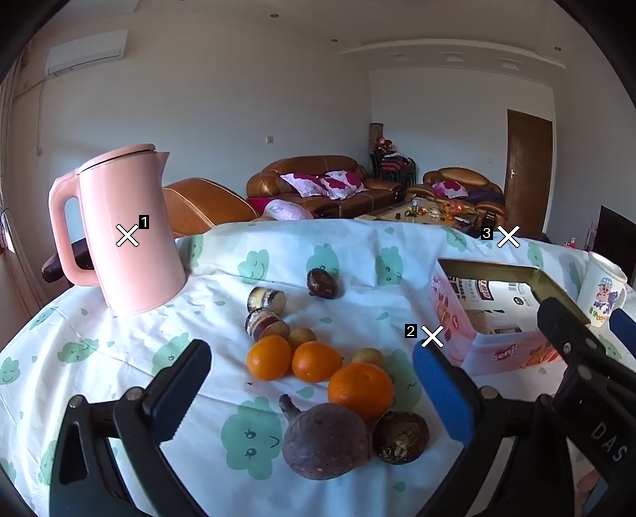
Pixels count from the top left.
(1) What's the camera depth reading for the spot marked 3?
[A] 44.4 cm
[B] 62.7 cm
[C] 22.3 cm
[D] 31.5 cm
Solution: [D] 31.5 cm
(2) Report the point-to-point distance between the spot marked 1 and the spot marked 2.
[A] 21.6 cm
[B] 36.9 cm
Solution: [B] 36.9 cm
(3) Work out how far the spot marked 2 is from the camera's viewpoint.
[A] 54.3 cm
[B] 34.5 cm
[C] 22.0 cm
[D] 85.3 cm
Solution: [C] 22.0 cm
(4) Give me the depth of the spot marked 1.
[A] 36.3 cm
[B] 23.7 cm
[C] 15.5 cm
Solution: [B] 23.7 cm
